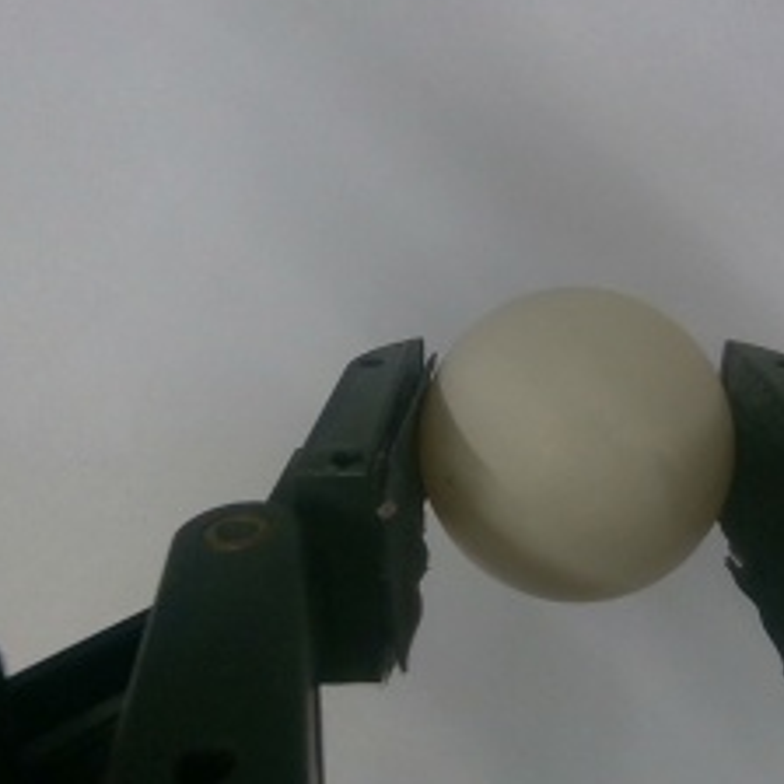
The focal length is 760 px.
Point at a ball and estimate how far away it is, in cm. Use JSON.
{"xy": [575, 428], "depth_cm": 8.1}
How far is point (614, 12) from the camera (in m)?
0.231
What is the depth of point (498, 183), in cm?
22.1
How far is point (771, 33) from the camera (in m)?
0.235
